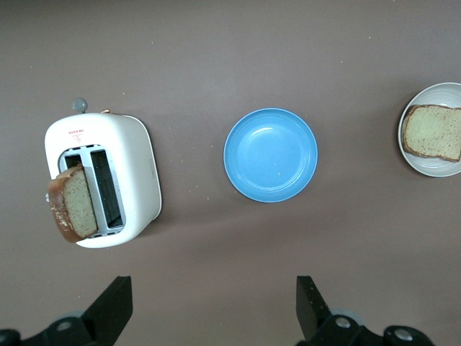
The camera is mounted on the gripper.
1. in camera coordinates (x forward, y left, z up), what is the position of the toaster? use inches.
(17.4, 7.7, 2.0)
2. Where is the bread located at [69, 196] located with respect to the camera? Answer as x, y, z in inches, with axes x forward, y left, z up.
(15.7, 9.3, -1.2)
